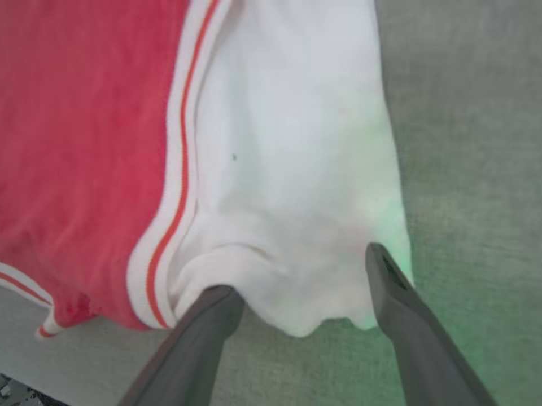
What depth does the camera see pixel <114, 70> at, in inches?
5.2 inches
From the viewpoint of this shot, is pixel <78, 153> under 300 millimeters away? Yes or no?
Yes
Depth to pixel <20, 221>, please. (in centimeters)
15.2 centimeters
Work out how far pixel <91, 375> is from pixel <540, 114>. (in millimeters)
236 millimeters
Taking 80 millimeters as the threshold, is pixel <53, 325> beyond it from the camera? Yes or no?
Yes
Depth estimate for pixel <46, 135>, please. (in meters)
0.147 meters
